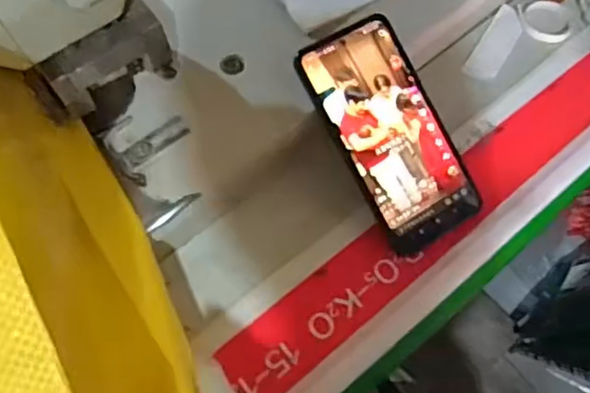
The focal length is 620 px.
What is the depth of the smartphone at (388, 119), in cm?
45.1
